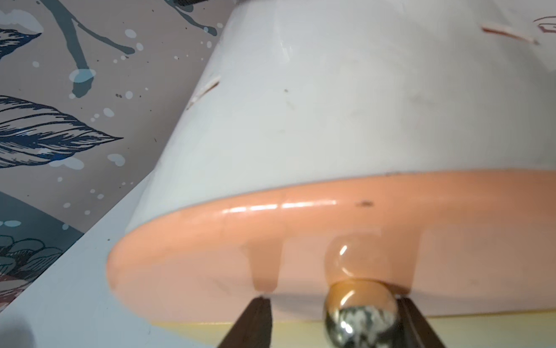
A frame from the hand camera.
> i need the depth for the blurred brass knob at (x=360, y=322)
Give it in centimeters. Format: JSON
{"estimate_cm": 7.8}
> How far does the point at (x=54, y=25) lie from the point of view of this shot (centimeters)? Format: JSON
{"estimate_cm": 40.9}
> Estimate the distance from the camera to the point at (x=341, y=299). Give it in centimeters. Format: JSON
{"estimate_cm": 8.2}
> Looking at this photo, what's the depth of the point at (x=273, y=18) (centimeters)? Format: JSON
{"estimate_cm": 11.7}
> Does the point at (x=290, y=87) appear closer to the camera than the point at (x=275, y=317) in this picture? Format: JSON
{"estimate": true}
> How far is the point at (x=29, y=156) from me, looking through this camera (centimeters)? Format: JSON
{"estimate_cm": 45.5}
